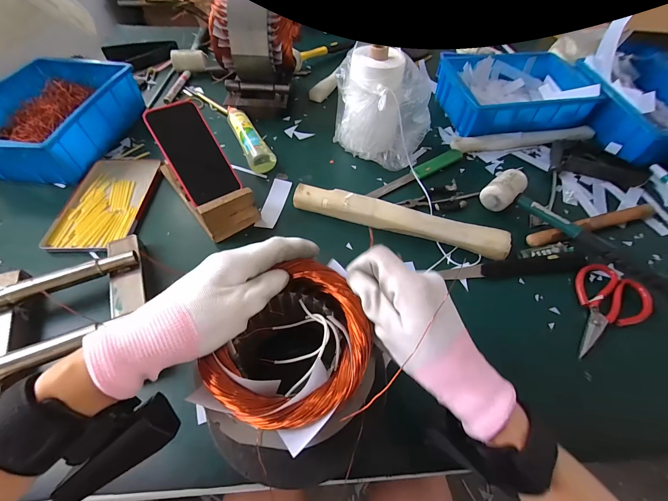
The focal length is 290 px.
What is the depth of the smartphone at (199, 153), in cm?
45.9
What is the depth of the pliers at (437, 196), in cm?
50.6
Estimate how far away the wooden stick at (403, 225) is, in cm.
45.9
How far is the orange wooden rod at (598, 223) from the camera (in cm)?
47.0
